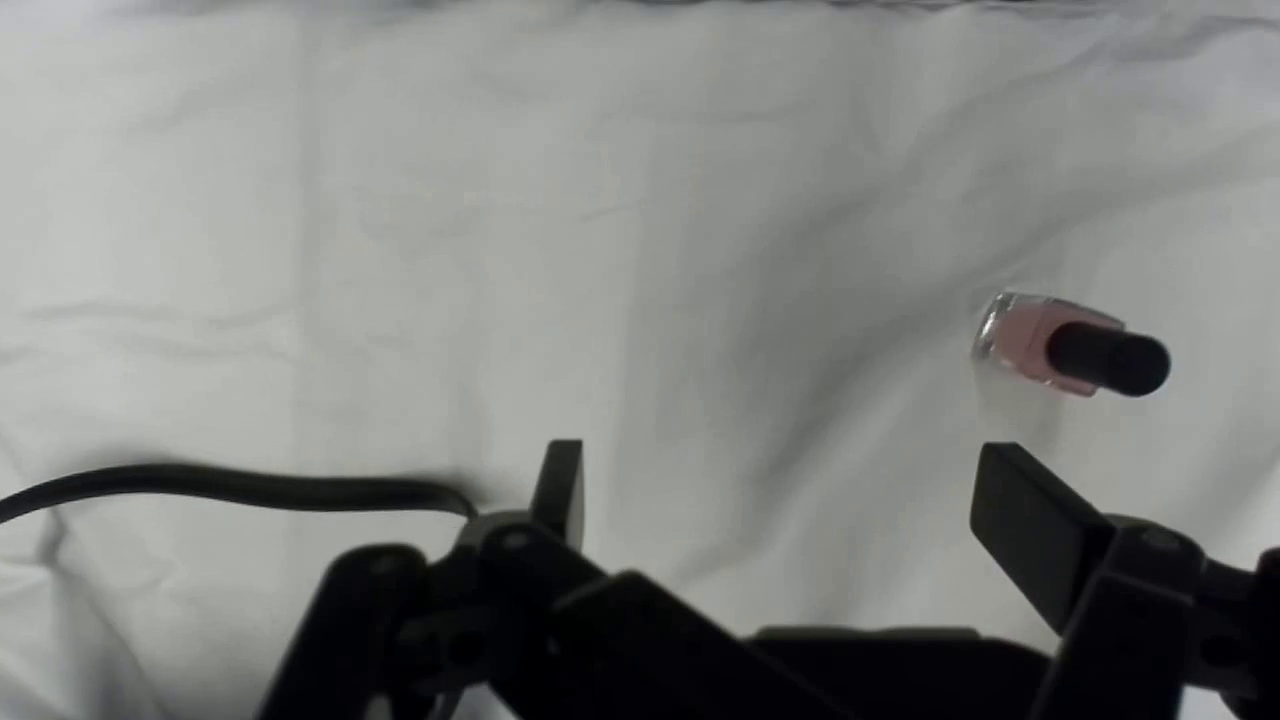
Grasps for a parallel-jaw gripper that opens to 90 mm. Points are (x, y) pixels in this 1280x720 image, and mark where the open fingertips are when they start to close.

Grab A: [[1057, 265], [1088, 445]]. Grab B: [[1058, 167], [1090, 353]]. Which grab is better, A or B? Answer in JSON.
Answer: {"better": "A", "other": "finger_hits_object"}

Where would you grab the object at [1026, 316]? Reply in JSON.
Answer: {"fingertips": [[1057, 421], [1103, 281]]}

